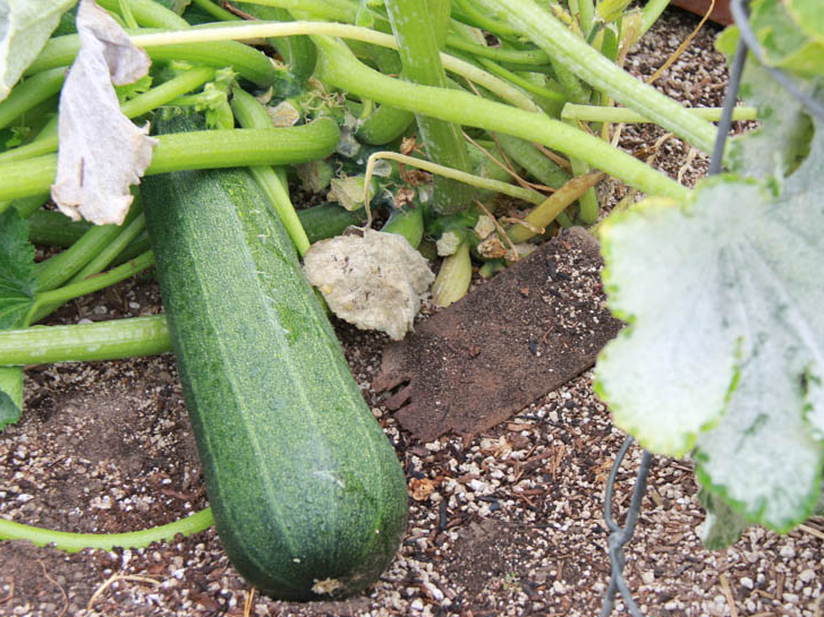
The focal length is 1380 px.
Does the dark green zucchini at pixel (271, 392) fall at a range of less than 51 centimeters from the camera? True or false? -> false
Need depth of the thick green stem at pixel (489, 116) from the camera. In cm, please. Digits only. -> 84.8
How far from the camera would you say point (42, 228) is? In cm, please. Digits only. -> 97.1
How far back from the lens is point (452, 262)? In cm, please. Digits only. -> 99.9
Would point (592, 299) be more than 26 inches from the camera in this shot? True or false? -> true
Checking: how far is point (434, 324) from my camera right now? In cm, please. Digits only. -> 95.5
